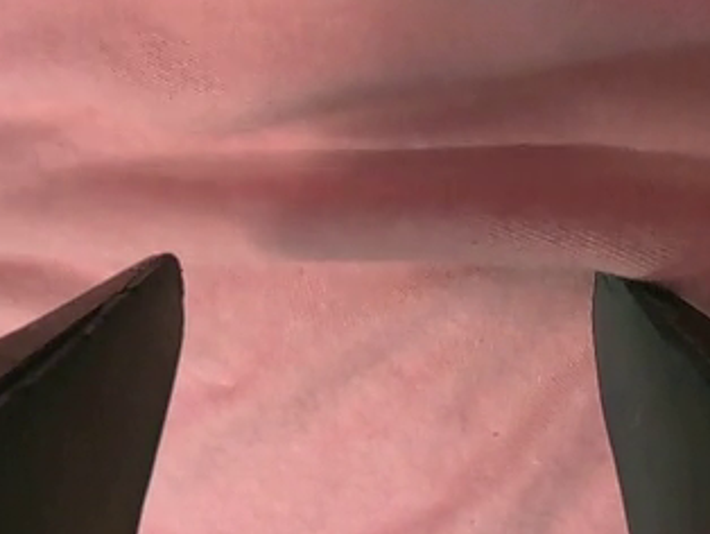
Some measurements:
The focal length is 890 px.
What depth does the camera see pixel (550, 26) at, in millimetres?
Close to 122 millimetres.
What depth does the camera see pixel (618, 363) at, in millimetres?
Close to 128 millimetres.
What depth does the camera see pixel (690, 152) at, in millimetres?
Close to 126 millimetres.
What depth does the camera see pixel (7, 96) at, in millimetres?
Close to 203 millimetres.
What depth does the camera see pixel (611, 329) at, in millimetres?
Close to 133 millimetres.
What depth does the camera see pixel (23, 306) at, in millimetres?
Close to 243 millimetres.
